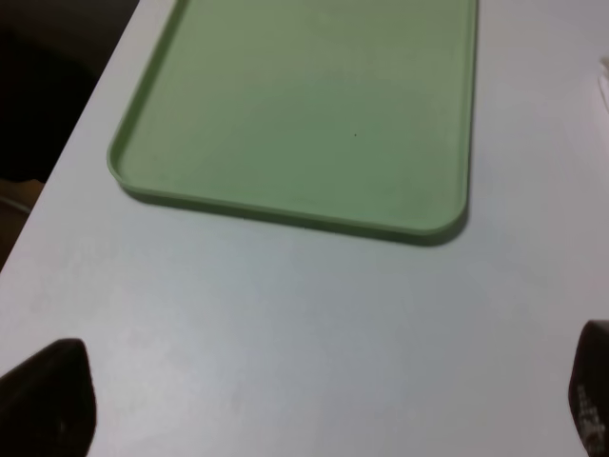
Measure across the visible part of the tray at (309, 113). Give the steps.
Real size ≈ 24.1 cm
Edges: (130, 104), (470, 122)
Apparent size = √((470 − 130)² + (122 − 104)²) = 340 px
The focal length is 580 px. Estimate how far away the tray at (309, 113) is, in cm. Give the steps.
Depth = focal length × real size / apparent size = 580 × 24.1 / 340 = 41.1 cm
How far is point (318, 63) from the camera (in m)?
0.439
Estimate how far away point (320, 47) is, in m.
0.448
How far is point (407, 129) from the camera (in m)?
0.406
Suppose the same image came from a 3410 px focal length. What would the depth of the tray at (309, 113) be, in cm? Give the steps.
Depth = focal length × real size / apparent size = 3410 × 24.1 / 340 = 241.7 cm
